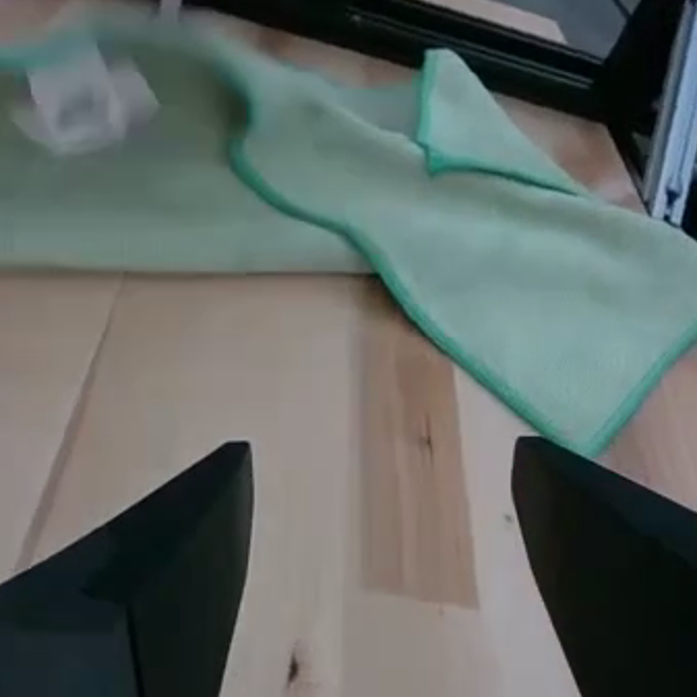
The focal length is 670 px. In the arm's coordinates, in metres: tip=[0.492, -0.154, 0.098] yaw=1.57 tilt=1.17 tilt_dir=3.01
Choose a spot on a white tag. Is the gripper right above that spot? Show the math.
White tag: pixel (94, 98)
Going straight down, the gripper lands at: (256, 678)
Offset right in the image: about -0.094 m
Offset up in the image: about 0.217 m
Image right, in the arm's axes = (cos(yaw), sin(yaw)) = (cos(1.57), sin(1.57)) = (0.001, 1.000)
Image up, in the arm's axes = (-sin(yaw), cos(yaw)) = (-1.000, 0.001)
Move = offset right * image right + offset up * image up = -0.094 * (0.001, 1.000) + 0.217 * (-1.000, 0.001) = (-0.217, -0.094) m
Goal = tip + move = (0.492, -0.154) + (-0.217, -0.094) = (0.275, -0.248) m
Distance to move = sqrt((-0.217)^2 + (-0.094)^2) = 0.236 m
Lined up (within 0.02 m)? 0.236 >= 0.02, so no
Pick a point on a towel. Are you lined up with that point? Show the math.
Towel: pixel (296, 172)
Going straight down, the gripper lands at: (256, 678)
Offset right in the image: about -0.001 m
Offset up in the image: about 0.212 m
Image right, in the arm's axes = (cos(yaw), sin(yaw)) = (cos(1.57), sin(1.57)) = (0.001, 1.000)
Image up, in the arm's axes = (-sin(yaw), cos(yaw)) = (-1.000, 0.001)
Move = offset right * image right + offset up * image up = -0.001 * (0.001, 1.000) + 0.212 * (-1.000, 0.001) = (-0.212, -0.001) m
Goal = tip + move = (0.492, -0.154) + (-0.212, -0.001) = (0.280, -0.155) m
Distance to move = sqrt((-0.212)^2 + (-0.001)^2) = 0.212 m
Lined up (within 0.02 m)? 0.212 >= 0.02, so no
